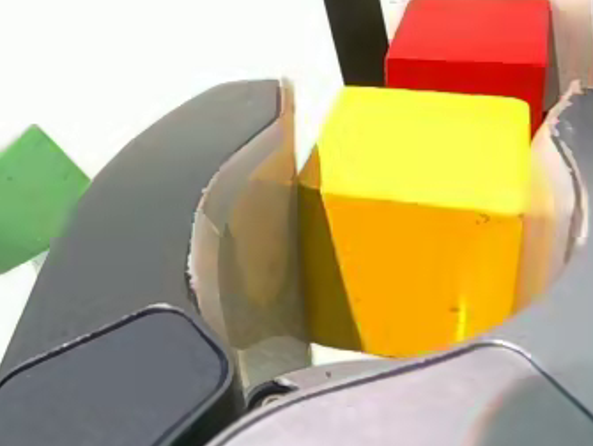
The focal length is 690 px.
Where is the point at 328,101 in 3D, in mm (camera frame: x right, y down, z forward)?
(11, -42, 239)

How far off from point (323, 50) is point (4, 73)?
0.136 meters

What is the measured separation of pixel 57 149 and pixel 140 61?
66 mm

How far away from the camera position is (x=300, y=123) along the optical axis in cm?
24.8

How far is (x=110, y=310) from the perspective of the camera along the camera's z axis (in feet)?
0.251

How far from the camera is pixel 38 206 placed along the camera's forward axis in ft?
0.908

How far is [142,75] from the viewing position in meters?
0.254

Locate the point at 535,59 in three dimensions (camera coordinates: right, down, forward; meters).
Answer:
(0.057, -0.039, 0.162)

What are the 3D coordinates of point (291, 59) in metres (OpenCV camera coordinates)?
(-0.002, -0.056, 0.231)

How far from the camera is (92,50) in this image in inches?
9.97

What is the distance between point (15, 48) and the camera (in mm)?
264

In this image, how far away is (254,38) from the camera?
0.754ft

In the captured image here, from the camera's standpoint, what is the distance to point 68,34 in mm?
252

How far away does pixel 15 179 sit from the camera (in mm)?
273
